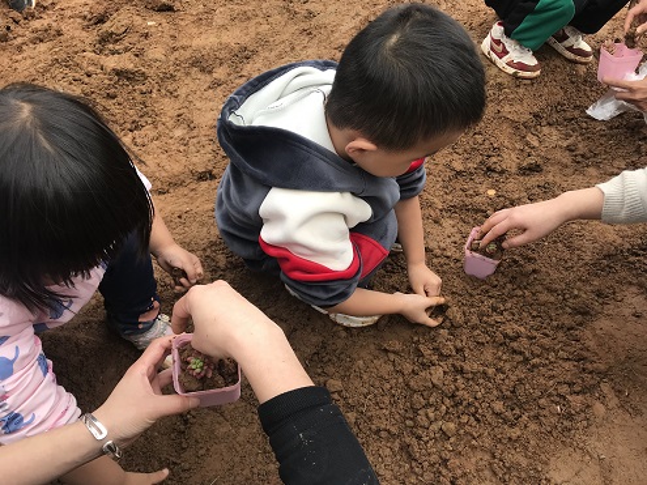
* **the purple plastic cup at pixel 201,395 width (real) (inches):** 2.5
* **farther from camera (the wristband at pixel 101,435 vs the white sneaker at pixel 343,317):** white sneaker
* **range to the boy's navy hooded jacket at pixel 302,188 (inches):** 40.6
